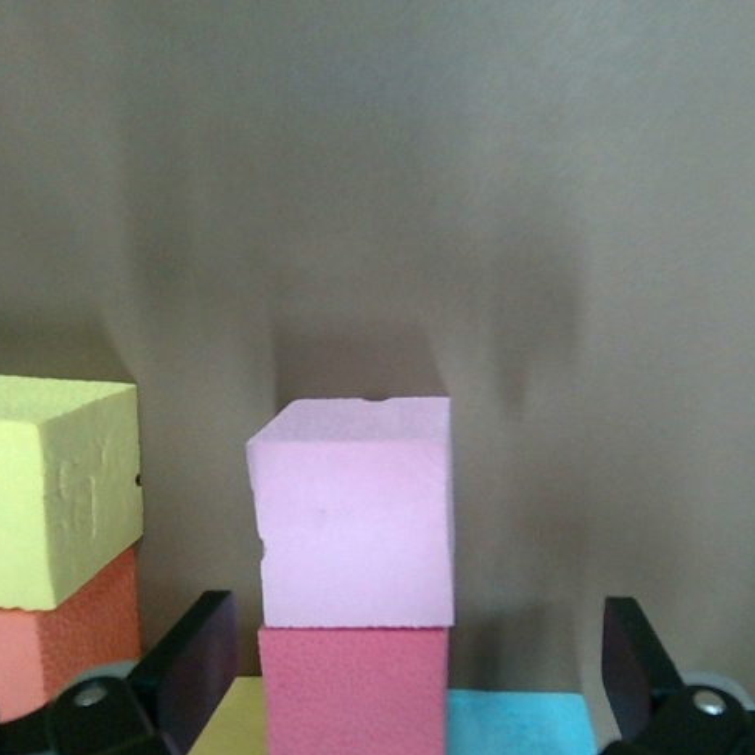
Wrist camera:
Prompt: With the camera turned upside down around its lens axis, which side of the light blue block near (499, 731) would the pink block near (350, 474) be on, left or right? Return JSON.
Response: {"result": "right"}

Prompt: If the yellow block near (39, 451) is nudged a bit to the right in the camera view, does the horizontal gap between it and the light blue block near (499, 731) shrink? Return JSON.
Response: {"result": "yes"}

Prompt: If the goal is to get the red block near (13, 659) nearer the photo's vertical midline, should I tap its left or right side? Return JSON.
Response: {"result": "left"}

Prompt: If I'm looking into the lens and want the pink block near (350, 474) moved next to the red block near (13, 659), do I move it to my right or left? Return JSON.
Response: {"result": "right"}

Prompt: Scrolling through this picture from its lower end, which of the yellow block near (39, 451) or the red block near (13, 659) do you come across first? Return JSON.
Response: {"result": "the red block"}

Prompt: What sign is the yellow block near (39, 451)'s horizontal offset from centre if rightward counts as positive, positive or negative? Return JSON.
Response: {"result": "negative"}

